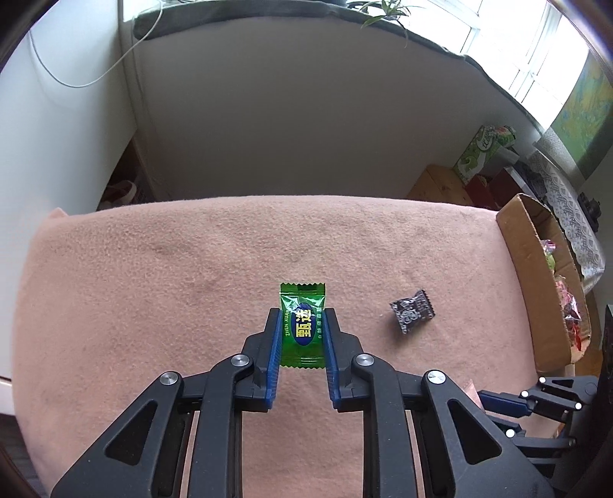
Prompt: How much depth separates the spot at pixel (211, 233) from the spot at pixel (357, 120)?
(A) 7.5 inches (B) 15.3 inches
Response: (B)

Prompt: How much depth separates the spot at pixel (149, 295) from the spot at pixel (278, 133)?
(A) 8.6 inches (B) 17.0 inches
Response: (B)

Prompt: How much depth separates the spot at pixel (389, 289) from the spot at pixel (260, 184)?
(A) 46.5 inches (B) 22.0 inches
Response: (B)

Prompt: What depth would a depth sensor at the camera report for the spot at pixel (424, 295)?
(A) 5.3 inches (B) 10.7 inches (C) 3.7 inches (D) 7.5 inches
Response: (D)

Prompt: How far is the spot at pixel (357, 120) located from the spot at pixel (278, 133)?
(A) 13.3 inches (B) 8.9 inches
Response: (B)

